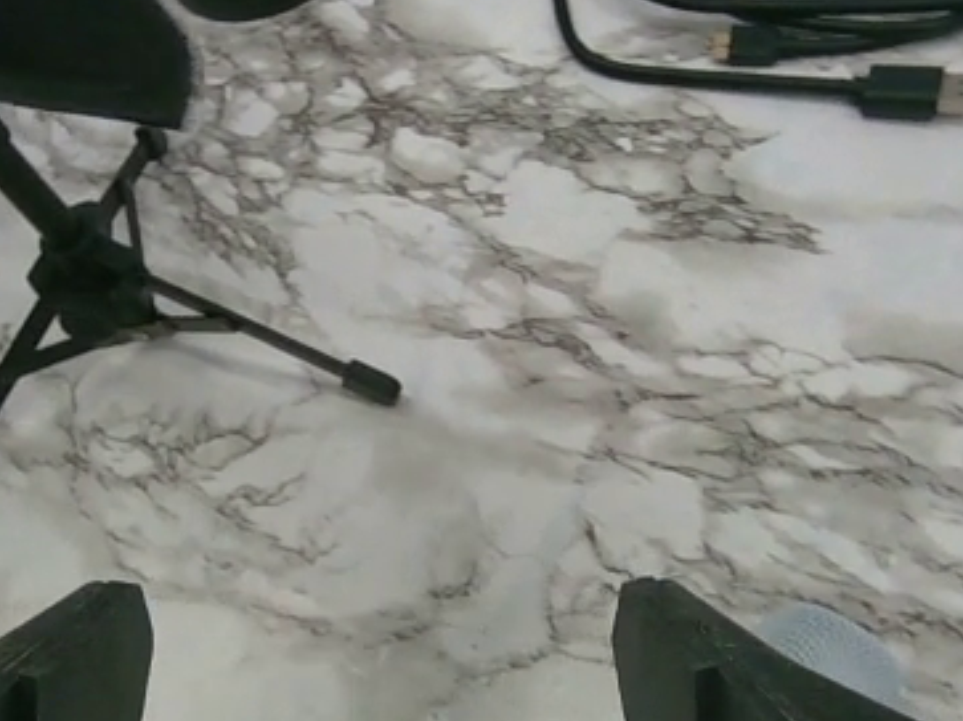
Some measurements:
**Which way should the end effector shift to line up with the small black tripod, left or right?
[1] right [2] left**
2

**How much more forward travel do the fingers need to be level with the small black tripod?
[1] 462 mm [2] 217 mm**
2

